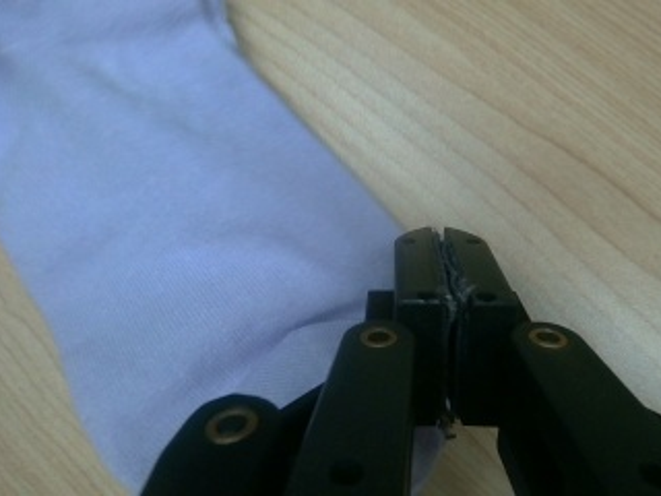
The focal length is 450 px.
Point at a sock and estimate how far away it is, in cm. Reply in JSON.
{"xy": [149, 207], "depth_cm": 12.1}
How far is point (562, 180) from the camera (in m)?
0.131
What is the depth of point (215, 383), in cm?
9.3
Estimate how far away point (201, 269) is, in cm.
9.6
